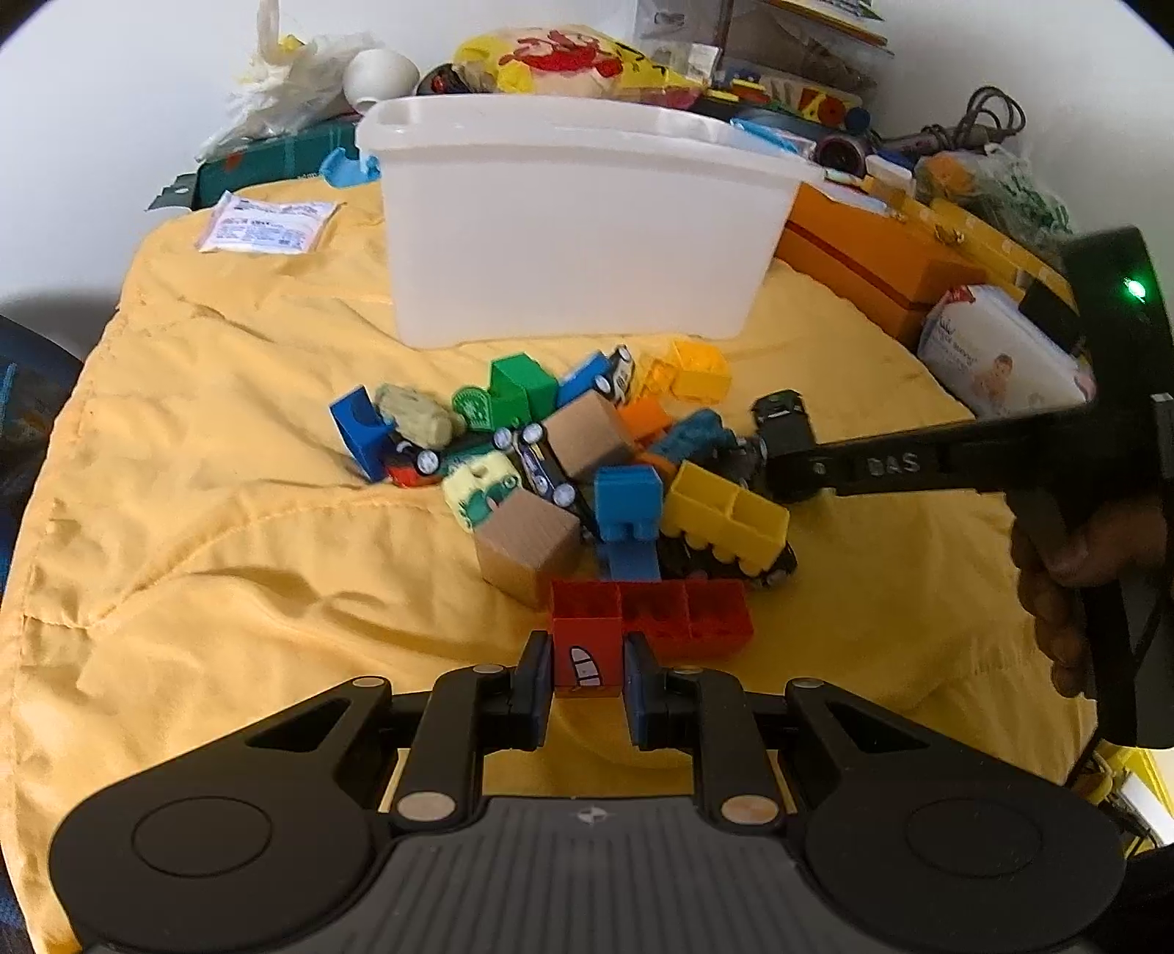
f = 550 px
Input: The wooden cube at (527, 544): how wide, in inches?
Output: 1.5
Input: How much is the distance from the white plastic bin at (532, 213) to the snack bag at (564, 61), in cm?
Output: 37.4
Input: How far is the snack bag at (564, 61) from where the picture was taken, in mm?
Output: 434
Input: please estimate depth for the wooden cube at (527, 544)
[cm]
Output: 19.6
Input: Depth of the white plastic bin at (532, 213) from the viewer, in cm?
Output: 25.8
